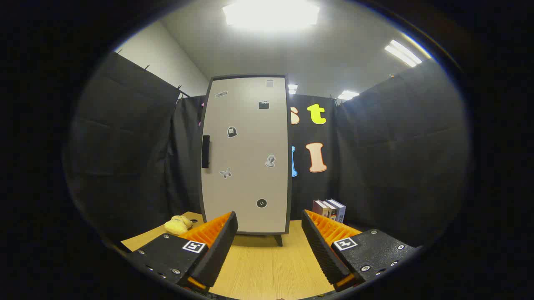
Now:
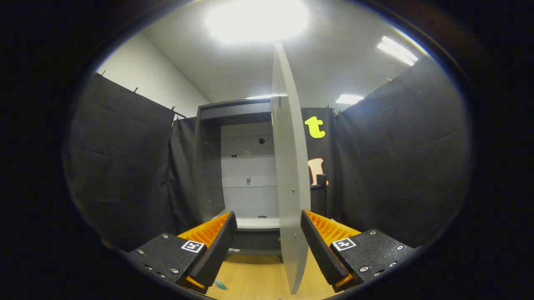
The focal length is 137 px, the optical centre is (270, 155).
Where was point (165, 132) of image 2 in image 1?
[169, 108]
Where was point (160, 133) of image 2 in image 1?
[166, 108]
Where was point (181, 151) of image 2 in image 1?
[182, 125]
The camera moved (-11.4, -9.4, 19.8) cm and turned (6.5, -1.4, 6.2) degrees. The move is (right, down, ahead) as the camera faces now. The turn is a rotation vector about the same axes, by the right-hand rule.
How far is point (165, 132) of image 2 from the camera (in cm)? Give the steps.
Same point in image 1: (169, 108)
Lens distortion: too large to triangulate
Estimated depth ~ 116.8 cm
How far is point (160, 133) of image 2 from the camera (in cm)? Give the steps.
Same point in image 1: (166, 108)
Lens distortion: too large to triangulate
Estimated depth ~ 107.8 cm
